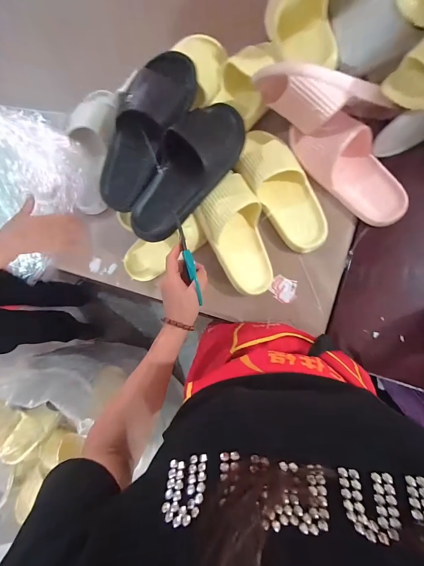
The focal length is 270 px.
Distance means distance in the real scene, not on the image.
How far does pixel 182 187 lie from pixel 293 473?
0.426 metres

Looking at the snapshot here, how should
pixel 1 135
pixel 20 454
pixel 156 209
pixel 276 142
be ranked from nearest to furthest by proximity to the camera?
1. pixel 156 209
2. pixel 276 142
3. pixel 1 135
4. pixel 20 454

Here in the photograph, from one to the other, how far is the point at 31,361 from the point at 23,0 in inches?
40.72

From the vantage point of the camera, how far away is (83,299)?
4.257 ft

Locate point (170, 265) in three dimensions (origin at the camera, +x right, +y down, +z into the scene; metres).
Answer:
(-0.061, -0.026, 0.402)

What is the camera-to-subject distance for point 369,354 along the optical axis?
50.1cm

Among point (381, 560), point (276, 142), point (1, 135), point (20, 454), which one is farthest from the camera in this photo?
point (20, 454)

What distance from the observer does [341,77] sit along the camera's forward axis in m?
0.411

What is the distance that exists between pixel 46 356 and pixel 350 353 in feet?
2.729

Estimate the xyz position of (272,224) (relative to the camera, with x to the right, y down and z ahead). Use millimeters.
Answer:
(117, -113, 523)

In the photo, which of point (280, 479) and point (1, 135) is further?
point (1, 135)

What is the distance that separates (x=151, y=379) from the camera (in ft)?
1.226

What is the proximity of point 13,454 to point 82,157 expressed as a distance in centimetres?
87.0

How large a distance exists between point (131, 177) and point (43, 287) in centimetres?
87.8

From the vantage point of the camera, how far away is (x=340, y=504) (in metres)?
0.156

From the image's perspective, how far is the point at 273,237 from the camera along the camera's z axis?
53.5cm

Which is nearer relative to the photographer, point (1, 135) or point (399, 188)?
point (399, 188)

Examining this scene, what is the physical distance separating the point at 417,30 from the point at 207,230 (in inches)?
16.51

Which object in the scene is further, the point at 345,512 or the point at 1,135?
the point at 1,135

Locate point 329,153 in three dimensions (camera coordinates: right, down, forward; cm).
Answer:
(21.1, -23.1, 48.5)

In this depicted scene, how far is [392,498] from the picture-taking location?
6.14 inches

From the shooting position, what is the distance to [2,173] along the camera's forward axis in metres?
0.616

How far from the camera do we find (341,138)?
1.516 feet
